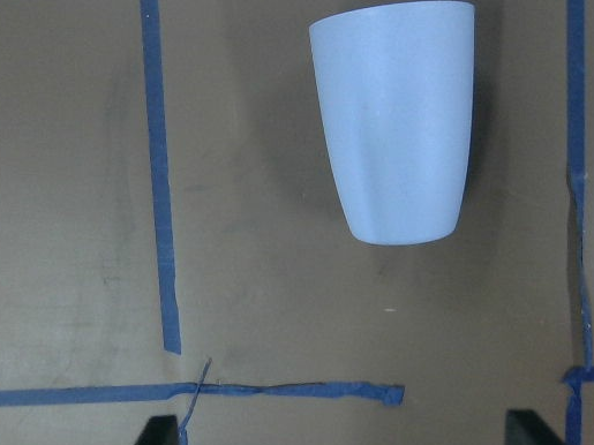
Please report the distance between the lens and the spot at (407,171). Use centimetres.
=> 24.5
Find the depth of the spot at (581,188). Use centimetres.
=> 30.8
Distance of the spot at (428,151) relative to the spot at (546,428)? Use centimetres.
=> 13.9
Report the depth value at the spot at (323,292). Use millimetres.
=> 313
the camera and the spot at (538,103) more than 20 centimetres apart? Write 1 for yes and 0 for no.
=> 1
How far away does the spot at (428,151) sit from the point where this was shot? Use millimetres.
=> 243
